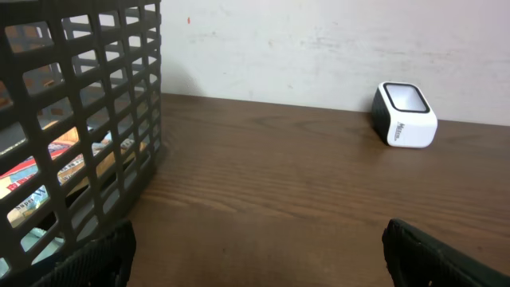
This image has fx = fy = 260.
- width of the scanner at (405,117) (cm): 12.2
